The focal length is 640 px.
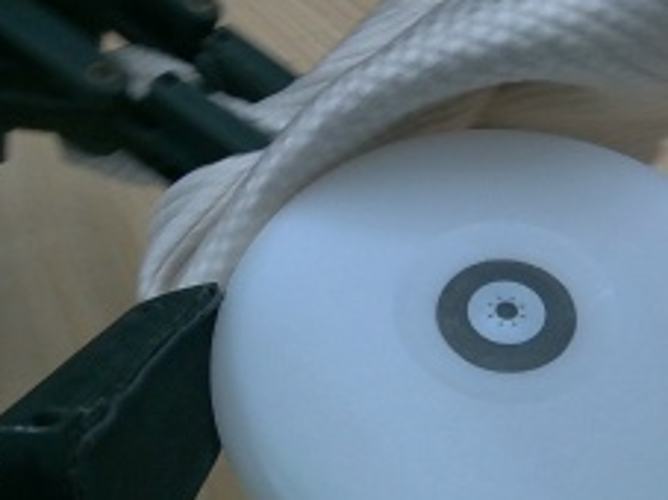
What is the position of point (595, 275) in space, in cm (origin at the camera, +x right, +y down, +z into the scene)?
(3.3, 0.3, 7.6)

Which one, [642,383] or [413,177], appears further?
[413,177]

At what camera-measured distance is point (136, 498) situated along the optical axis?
7.1 cm

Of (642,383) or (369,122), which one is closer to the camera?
(642,383)

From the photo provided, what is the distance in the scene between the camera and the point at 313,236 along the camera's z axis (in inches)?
3.35

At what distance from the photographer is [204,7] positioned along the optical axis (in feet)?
0.48

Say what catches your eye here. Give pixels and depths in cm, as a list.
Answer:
- cylinder (504,419): 6.7 cm

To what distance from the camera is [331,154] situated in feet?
0.35

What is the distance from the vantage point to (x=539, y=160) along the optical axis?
0.293 feet

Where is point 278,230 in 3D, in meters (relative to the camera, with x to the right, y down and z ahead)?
(-0.007, -0.002, 0.087)

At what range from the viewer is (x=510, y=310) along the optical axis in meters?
0.07

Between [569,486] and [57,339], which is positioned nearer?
[569,486]

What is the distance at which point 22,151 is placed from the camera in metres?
0.33

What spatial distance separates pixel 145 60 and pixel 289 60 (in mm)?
225

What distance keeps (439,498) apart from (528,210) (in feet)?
0.13

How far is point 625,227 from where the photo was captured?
0.08 metres

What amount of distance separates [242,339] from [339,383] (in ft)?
0.04
